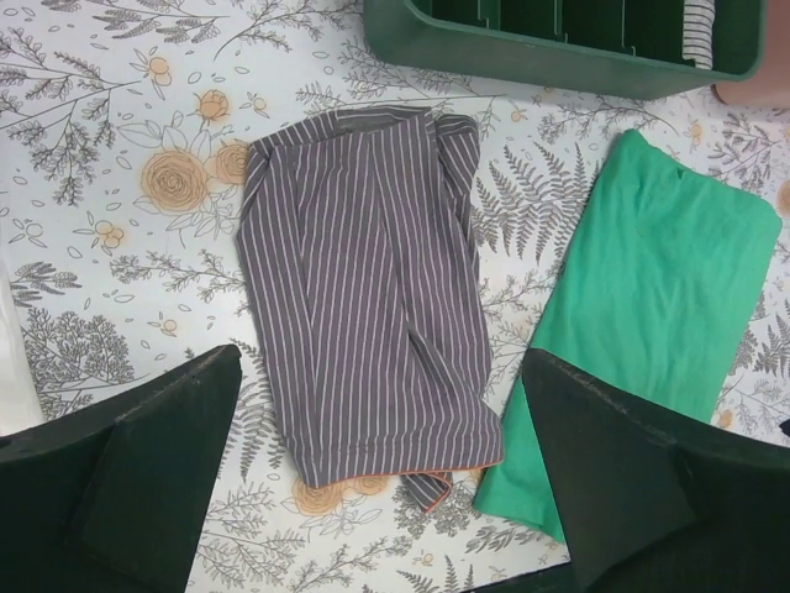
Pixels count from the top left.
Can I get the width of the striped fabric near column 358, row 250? 6in
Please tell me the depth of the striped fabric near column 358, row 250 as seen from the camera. 13in
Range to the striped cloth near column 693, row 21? 14in
